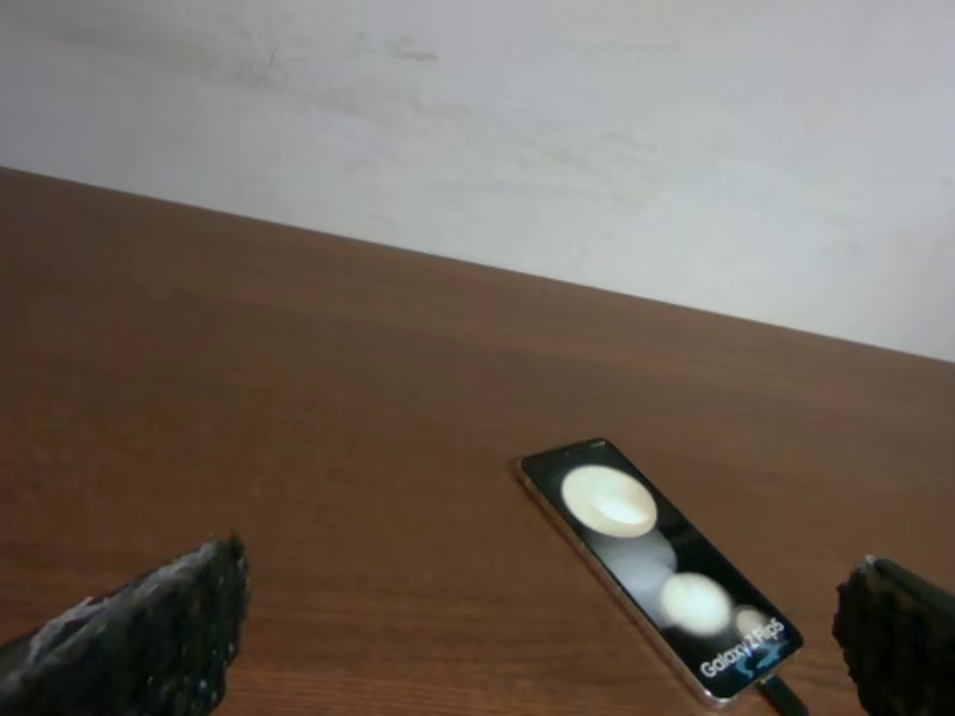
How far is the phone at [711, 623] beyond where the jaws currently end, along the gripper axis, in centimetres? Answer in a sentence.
The axial distance from the jaws to the phone at [711, 623] is 15 centimetres.
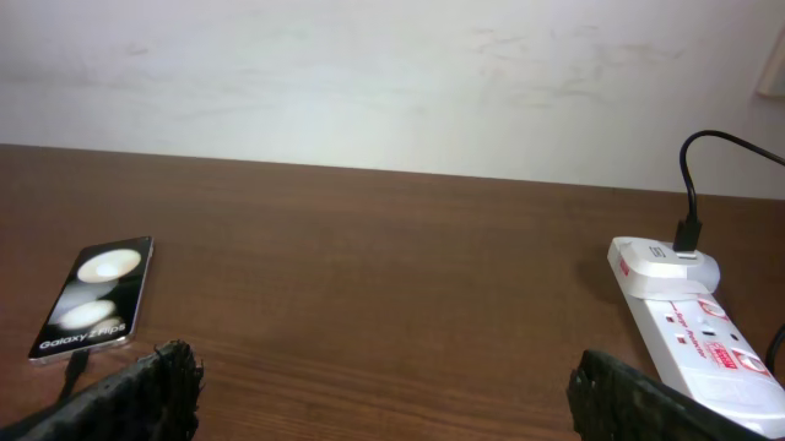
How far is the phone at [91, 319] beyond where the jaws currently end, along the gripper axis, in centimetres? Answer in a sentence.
The axial distance from the jaws to the phone at [91, 319] is 20 centimetres.
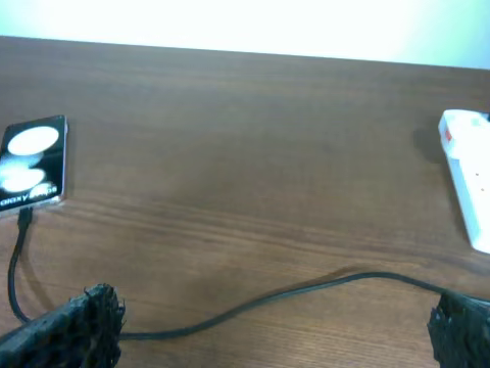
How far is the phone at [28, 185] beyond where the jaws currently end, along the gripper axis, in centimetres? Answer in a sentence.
The axial distance from the jaws to the phone at [28, 185] is 24 centimetres.
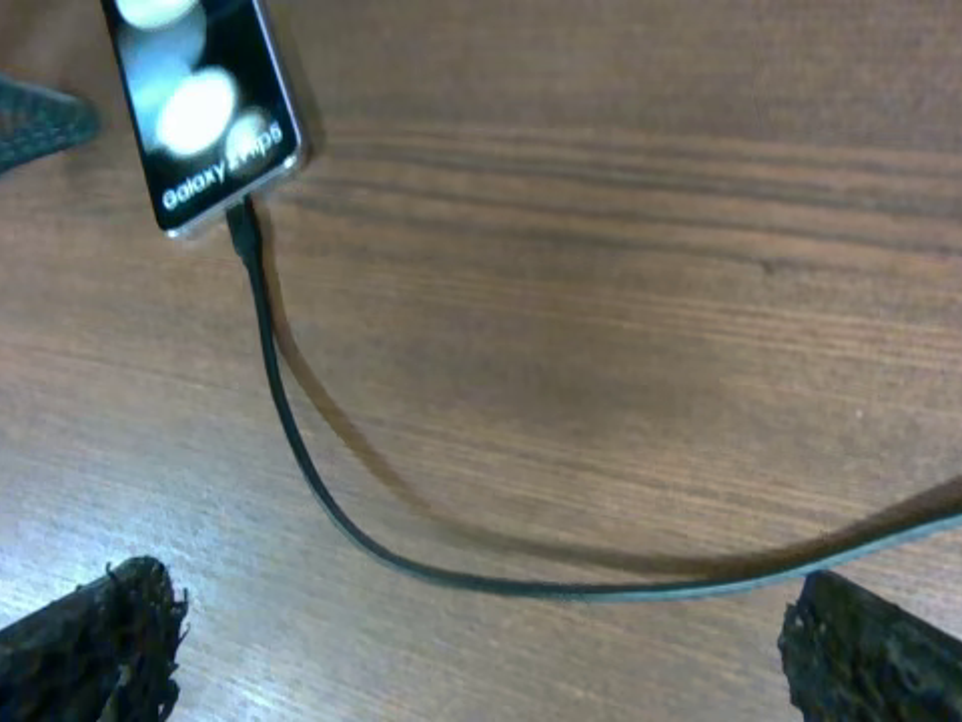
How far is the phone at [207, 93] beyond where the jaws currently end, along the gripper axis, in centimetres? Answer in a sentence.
The axial distance from the jaws to the phone at [207, 93] is 21 centimetres.
